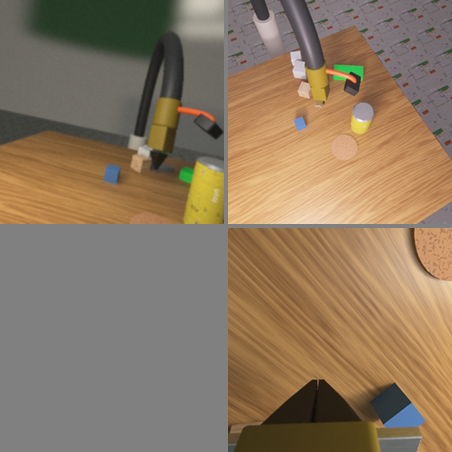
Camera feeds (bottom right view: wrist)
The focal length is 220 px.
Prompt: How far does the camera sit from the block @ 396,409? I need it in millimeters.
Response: 193 millimeters

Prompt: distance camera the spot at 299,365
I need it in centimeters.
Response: 18.3 centimeters

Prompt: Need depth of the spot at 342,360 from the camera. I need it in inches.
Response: 7.5 inches

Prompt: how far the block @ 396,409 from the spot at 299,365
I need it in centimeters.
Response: 9.3 centimeters

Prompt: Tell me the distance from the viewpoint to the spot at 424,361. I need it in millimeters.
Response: 216 millimeters

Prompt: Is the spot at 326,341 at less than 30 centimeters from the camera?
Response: Yes

